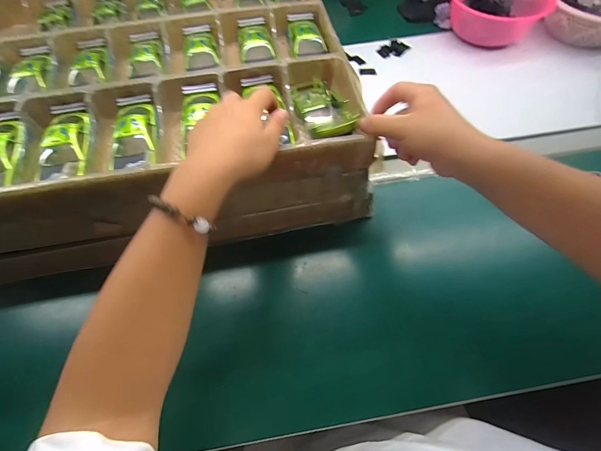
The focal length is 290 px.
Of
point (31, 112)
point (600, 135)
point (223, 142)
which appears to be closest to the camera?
point (223, 142)

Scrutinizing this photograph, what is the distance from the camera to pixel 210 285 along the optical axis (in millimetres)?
549

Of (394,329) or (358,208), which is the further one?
(394,329)

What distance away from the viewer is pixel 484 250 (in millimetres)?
387

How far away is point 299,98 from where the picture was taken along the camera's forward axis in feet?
1.323

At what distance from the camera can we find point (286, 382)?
548 millimetres

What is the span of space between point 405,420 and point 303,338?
0.814ft

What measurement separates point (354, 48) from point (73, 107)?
1.778ft

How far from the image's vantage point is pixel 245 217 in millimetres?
373

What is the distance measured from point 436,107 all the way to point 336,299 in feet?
1.305

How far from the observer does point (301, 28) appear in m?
0.433

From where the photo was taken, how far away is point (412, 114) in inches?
10.95

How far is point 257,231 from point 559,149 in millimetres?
1163

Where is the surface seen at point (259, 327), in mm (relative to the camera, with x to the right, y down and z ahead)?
(-81, 198, 570)

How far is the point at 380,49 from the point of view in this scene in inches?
24.61

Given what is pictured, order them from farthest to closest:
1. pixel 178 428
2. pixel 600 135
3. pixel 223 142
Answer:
1. pixel 600 135
2. pixel 178 428
3. pixel 223 142

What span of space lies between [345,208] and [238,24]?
13.17 inches

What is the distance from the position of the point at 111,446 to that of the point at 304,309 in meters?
0.423

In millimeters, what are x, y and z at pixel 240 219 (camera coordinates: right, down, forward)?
(-76, -8, 371)

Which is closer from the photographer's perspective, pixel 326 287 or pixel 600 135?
pixel 326 287

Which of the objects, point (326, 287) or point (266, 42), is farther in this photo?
point (326, 287)

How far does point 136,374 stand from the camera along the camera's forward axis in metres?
0.205

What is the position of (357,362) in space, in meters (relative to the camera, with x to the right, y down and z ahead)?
(0.103, 0.250, 0.532)
